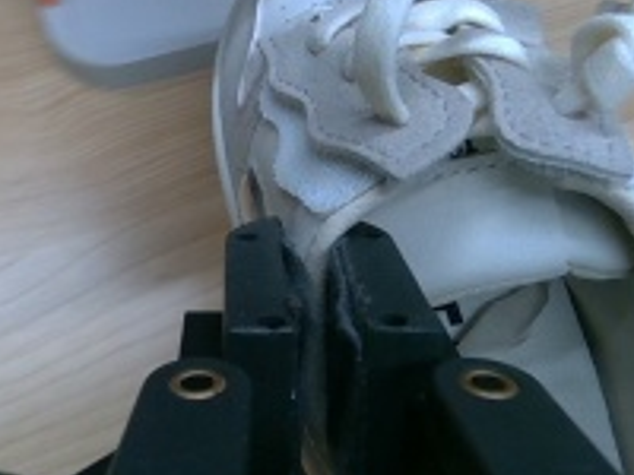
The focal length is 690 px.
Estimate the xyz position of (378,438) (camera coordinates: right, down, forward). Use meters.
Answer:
(0.007, 0.023, 0.081)

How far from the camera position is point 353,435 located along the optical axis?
0.081m

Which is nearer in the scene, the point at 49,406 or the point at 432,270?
the point at 432,270

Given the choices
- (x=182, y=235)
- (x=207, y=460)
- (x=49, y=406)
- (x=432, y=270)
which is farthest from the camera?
(x=182, y=235)

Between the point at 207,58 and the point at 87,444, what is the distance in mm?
130

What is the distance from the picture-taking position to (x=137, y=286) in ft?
0.650

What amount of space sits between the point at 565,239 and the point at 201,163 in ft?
0.421

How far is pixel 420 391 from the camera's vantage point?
0.263 ft

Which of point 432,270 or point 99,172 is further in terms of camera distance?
point 99,172

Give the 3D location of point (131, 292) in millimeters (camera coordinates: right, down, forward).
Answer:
(-55, 16, 197)

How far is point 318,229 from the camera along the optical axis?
0.363ft

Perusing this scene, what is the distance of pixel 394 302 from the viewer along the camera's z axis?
0.281ft

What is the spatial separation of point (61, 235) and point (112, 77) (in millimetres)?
56

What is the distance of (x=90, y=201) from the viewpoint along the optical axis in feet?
0.676

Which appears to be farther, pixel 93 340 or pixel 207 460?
pixel 93 340

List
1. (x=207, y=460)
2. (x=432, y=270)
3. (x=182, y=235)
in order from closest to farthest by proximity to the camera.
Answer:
(x=207, y=460) < (x=432, y=270) < (x=182, y=235)

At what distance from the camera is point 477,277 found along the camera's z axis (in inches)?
4.61

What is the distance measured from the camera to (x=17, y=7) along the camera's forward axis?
0.229 metres

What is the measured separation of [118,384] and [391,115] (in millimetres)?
115

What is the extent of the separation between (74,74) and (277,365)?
0.174 metres

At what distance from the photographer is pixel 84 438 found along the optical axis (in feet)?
0.586

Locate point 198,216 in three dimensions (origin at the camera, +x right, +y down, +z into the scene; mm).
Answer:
(-37, -6, 211)
